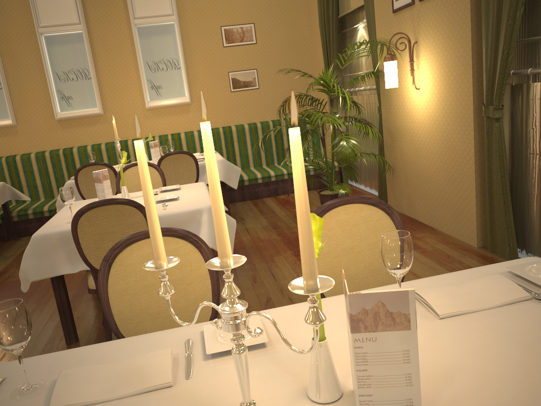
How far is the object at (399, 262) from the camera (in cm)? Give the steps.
Opposite edges: (400, 229), (400, 287)
Physical size ≈ 15.8 cm
Size in the image = 287 − 229 = 58 px
Focal length ≈ 470 px
Depth = focal length × physical size / size in the image = 470 × 15.8 / 58 = 128.0 cm
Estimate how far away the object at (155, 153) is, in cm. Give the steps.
Opposite edges: (153, 141), (156, 163)
Physical size ≈ 27.9 cm
Size in the image = √((156 − 153)² + (163 − 141)²) = 22 px
Depth = focal length × physical size / size in the image = 470 × 27.9 / 22 = 596.0 cm
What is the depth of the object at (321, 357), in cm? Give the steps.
Opposite edges: (322, 218), (322, 403)
Physical size ≈ 39.2 cm
Size in the image = 403 − 218 = 185 px
Depth = focal length × physical size / size in the image = 470 × 39.2 / 185 = 99.6 cm
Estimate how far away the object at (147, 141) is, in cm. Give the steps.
Opposite edges: (151, 133), (146, 156)
Physical size ≈ 28.6 cm
Size in the image = √((151 − 146)² + (156 − 133)²) = 24 px
Depth = focal length × physical size / size in the image = 470 × 28.6 / 24 = 560.1 cm
